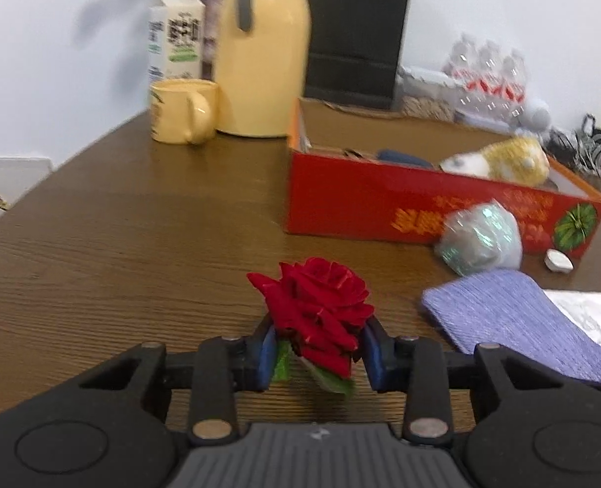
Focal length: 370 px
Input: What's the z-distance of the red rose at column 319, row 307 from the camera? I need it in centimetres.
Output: 13.1 centimetres
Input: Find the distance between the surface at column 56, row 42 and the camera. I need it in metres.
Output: 0.636 metres
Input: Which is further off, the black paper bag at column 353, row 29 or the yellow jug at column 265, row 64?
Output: the black paper bag
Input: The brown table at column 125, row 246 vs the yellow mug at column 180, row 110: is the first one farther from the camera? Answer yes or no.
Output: no
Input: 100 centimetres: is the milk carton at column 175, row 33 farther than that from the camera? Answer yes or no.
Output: no
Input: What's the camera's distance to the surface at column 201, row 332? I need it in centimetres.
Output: 20.4 centimetres
